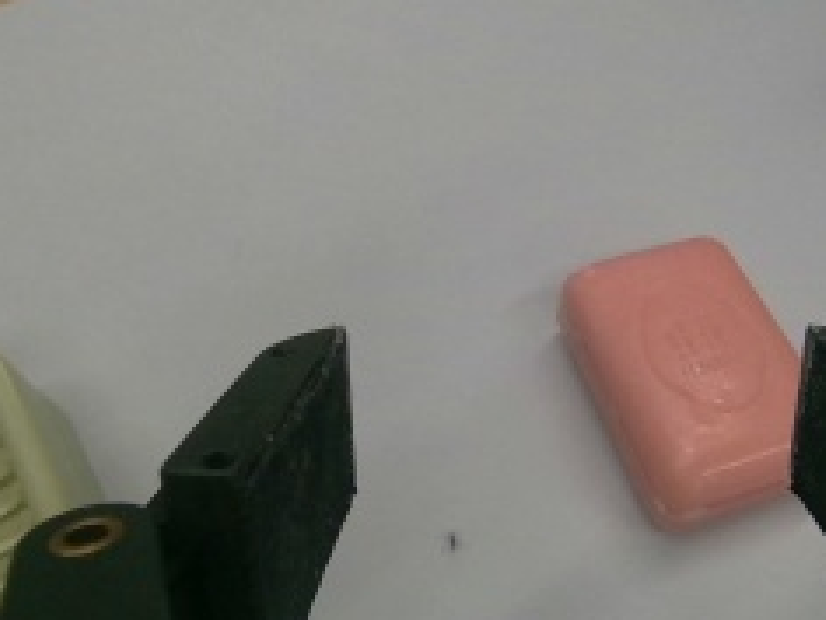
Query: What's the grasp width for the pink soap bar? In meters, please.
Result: about 0.054 meters
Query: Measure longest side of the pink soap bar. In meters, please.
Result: about 0.076 meters
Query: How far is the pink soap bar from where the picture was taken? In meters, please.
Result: about 0.205 meters
